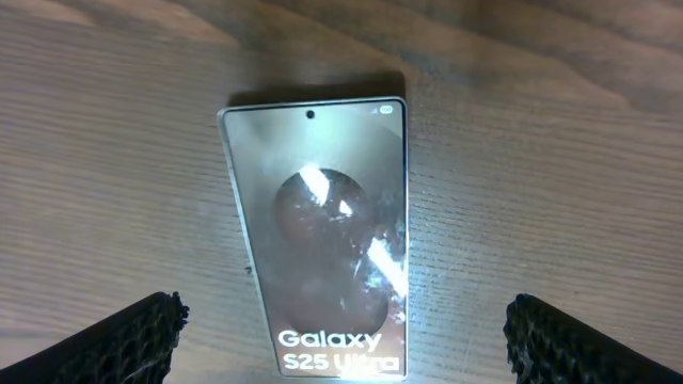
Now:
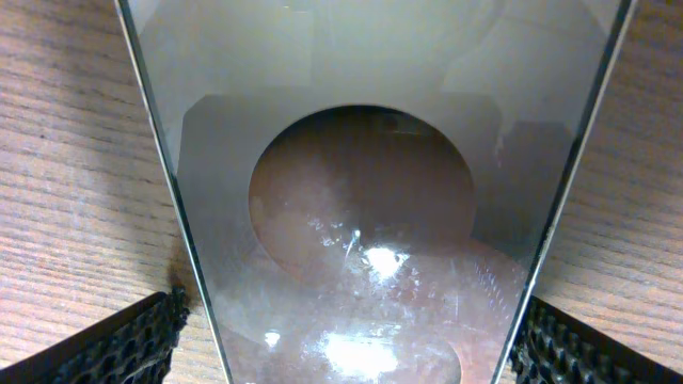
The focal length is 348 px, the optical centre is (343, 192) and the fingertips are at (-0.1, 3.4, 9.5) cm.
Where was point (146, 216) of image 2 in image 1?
[228, 222]
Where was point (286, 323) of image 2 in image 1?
[294, 274]
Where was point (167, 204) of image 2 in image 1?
[236, 215]
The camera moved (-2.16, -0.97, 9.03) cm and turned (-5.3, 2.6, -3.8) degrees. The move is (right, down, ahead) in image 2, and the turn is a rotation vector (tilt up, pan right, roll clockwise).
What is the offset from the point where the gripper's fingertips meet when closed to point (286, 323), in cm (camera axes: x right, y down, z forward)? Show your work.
In image 1: (294, 274)
Lens distortion: small
With the camera's turn undone = (294, 274) rotated by (5.3, -2.6, 3.8) degrees = (275, 237)
Shift in y = 237 − 323 = -86 px
Pixels from centre = 237 − 192 = 45 px
Depth = (focal length × move down − pixels from centre × move ahead) / shift = (348 × (-0.97) − 45 × 9.03) / (-86) = (-337.56 − 406.35) / (-86) = -743.91 / (-86) = 8.7 cm
Right of the camera = (x − centre x) × depth / focal length = (286 − 343) × 8.7 / 348 = -1.4 cm
Down from the camera = (y − centre y) × depth / focal length = (323 − 192) × 8.7 / 348 = 3.3 cm
From the fingertips = (right, down, depth) − fingertips = (-1.4, 3.3, 8.7) − (-0.1, 3.4, 9.5) = (-1.3, -0.1, -0.8) cm
Would closing now pinch that exact spot? yes
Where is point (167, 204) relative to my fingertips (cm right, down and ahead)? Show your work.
In image 1: (236, 215)
Lens distortion: small
With the camera's turn undone = (236, 215) rotated by (5.3, -2.6, 3.8) degrees = (218, 175)
Shift in x = 218 − 167 = 51 px
Pixels from centre = 218 − 343 = -125 px
Depth = (focal length × move right − pixels from centre × move ahead) / shift = (348 × (-2.16) − (-125) × 9.03) / 51 = (-751.68 − (-1128.75)) / 51 = 377.07 / 51 = 7.4 cm
Right of the camera = (x − centre x) × depth / focal length = (167 − 343) × 7.4 / 348 = -3.7 cm
Down from the camera = (y − centre y) × depth / focal length = (204 − 192) × 7.4 / 348 = 0.3 cm
From the fingertips = (right, down, depth) − fingertips = (-3.7, 0.3, 7.4) − (-0.1, 3.4, 9.5) = (-3.6, -3.1, -2.1) cm
Would closing now pinch that exact spot? no
